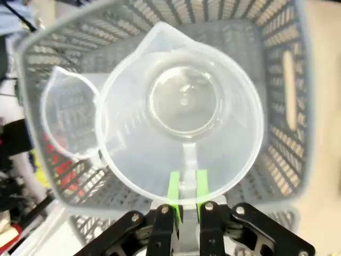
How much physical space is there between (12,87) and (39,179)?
859 mm

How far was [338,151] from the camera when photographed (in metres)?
0.252

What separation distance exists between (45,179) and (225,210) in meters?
1.540

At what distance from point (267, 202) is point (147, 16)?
9.30 inches

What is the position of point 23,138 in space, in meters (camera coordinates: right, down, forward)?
(-0.974, 0.048, 1.005)

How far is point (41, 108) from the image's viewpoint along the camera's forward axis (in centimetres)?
19.4

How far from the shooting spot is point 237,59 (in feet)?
0.797

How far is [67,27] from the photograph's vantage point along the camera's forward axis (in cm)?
16.2

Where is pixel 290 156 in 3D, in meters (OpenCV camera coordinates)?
(0.134, 0.029, 0.187)

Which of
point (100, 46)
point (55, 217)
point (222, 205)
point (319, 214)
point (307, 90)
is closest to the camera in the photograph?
point (222, 205)

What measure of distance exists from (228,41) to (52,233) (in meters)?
1.735

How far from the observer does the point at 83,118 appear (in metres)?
0.252

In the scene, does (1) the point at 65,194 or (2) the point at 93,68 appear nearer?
(1) the point at 65,194

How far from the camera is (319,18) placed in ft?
0.649

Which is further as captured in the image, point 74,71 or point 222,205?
point 74,71

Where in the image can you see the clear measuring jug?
(183, 117)

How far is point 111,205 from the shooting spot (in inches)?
8.49

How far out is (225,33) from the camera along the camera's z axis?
236 millimetres
